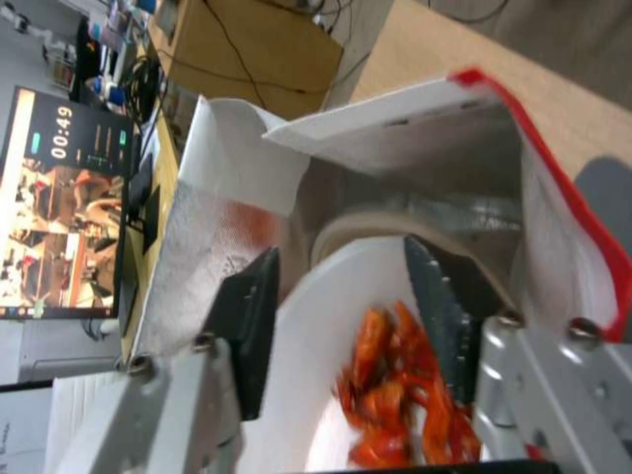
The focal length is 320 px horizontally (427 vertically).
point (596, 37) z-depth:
956 mm
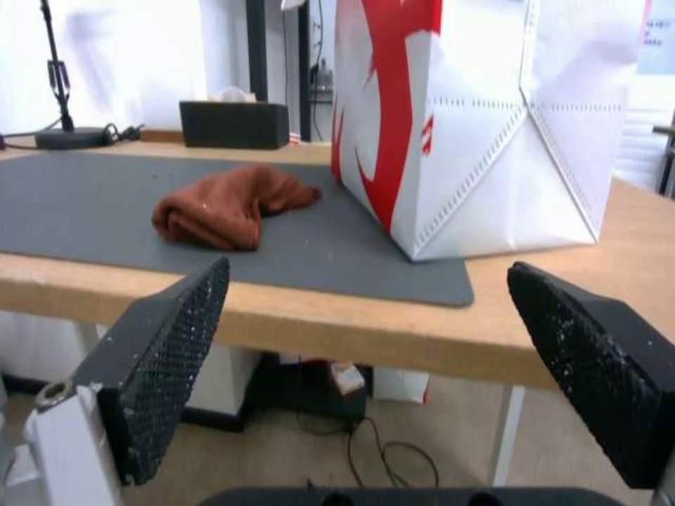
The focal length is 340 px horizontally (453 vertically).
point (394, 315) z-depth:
229 mm
